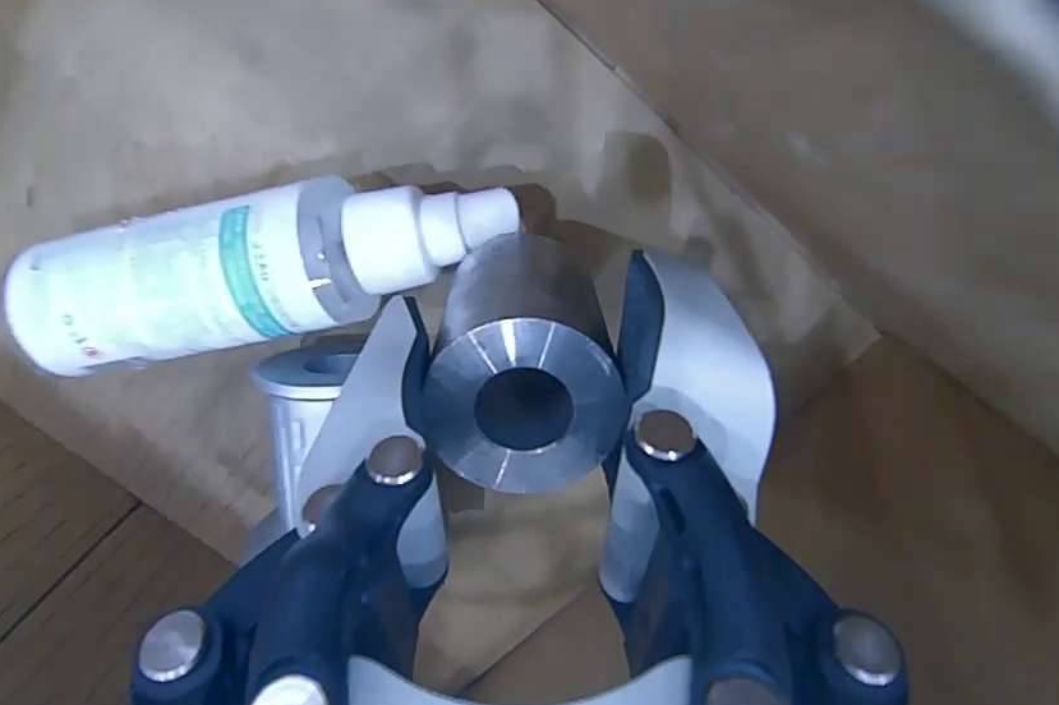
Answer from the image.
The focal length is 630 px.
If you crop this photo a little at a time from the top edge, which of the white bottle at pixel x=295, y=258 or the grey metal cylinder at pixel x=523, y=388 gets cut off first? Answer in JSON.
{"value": "the white bottle"}

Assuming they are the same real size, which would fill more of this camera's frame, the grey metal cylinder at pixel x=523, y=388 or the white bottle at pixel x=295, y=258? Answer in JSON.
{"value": "the grey metal cylinder"}

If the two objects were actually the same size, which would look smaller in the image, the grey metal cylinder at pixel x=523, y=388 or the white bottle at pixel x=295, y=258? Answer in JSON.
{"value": "the white bottle"}

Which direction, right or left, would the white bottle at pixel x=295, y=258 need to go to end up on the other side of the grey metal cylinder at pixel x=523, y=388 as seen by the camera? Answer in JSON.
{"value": "right"}

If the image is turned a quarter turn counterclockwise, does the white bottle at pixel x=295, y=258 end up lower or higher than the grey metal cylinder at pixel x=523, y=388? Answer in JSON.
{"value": "lower"}

